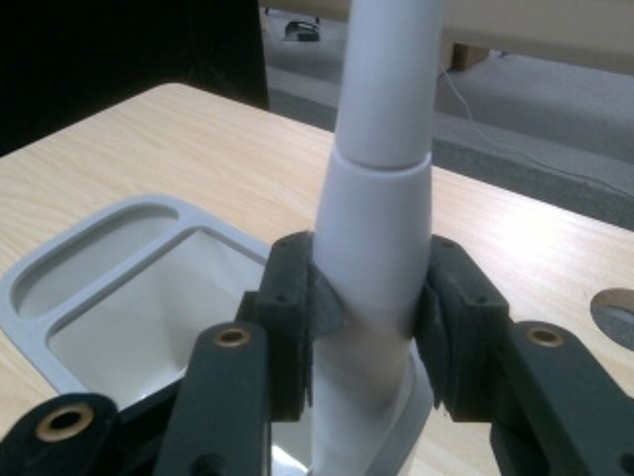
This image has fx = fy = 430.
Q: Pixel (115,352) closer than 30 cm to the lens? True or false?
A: True.
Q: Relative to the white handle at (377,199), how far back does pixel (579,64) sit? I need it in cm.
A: Approx. 122.5 cm.
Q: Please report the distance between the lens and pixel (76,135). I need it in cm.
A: Approx. 46.6 cm.
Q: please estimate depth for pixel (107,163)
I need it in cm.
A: Approx. 42.3 cm.
